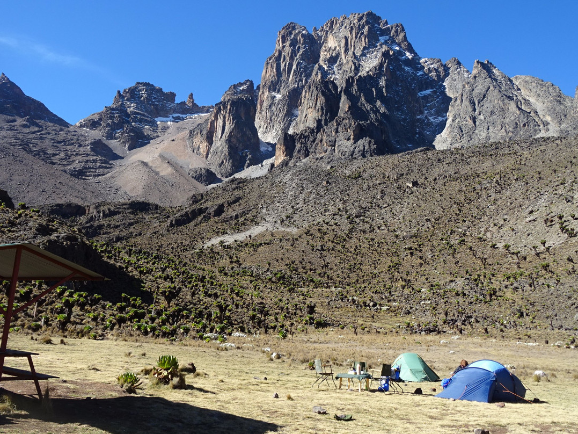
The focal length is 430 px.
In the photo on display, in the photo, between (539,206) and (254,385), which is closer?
(254,385)

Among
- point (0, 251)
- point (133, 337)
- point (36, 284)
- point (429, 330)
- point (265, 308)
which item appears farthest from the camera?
point (265, 308)

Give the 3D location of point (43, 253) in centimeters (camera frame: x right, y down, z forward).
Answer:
(-576, 86, 1006)

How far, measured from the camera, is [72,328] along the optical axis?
26.4m

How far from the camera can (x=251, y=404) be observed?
1280cm

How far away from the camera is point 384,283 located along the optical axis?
208 ft

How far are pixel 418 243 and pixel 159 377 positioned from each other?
213 feet

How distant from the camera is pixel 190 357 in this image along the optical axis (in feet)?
72.2

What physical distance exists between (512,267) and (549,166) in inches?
1292

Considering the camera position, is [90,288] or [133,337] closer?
[133,337]

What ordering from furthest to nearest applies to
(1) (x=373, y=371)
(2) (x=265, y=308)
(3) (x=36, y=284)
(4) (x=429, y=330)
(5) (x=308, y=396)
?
(2) (x=265, y=308) → (4) (x=429, y=330) → (3) (x=36, y=284) → (1) (x=373, y=371) → (5) (x=308, y=396)

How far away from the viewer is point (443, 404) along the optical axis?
14.6 meters

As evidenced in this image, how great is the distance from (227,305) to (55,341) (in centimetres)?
2659

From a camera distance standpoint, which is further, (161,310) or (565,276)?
(565,276)

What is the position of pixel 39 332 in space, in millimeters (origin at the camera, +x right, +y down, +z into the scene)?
(-13951, 6455, 24054)

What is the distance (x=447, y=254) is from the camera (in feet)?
220

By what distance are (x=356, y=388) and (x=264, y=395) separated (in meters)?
4.78

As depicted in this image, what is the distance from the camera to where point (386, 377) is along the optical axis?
56.6 ft

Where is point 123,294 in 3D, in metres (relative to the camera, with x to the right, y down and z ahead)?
(-14.79, 6.95, 38.41)

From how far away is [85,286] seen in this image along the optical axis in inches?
1517

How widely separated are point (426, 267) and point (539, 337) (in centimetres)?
2711

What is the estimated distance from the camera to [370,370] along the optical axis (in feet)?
70.1

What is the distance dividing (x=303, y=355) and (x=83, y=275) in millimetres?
17518
